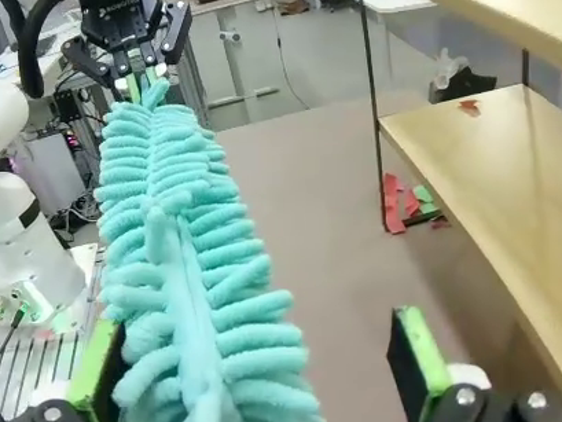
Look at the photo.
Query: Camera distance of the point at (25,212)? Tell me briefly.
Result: The depth of the point at (25,212) is 71.9 cm.
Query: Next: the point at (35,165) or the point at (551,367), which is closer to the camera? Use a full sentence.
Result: Comparing the point at (35,165) and the point at (551,367), the smaller distance from the camera belongs to the point at (551,367).
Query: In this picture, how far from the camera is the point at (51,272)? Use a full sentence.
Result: In this image, the depth of the point at (51,272) is roughly 78.1 cm.
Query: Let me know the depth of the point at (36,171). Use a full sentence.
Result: The point at (36,171) appears at a camera distance of 224.0 cm.
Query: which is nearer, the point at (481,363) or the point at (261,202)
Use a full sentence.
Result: In the depth comparison of the point at (481,363) and the point at (261,202), the closer one is the point at (481,363).
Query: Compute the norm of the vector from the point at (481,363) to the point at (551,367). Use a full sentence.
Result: The distance from the point at (481,363) to the point at (551,367) is 19.2 cm.
